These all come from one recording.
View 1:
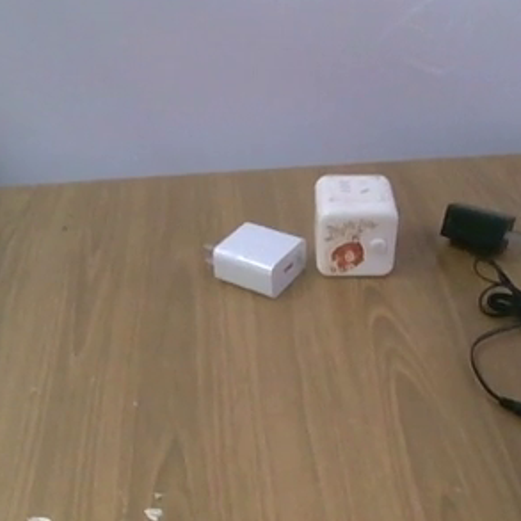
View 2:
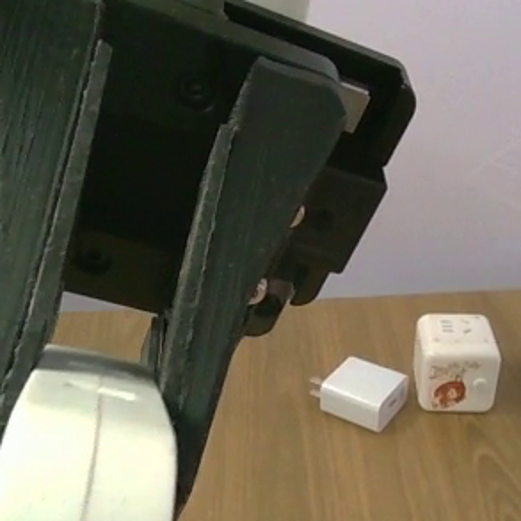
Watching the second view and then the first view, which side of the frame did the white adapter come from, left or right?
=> right
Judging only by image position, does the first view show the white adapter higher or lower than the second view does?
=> higher
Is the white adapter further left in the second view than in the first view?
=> no
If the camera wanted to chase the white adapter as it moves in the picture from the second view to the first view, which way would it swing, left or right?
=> left
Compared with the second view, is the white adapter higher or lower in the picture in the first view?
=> higher
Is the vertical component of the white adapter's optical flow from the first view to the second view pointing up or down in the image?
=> down
